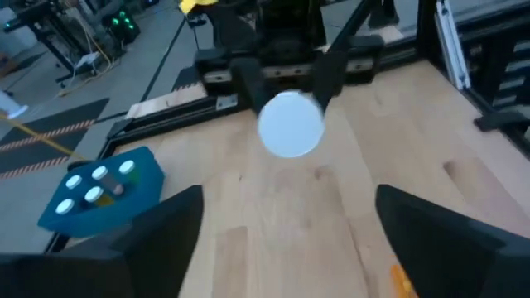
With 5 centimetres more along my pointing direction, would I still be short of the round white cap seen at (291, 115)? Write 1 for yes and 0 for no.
1

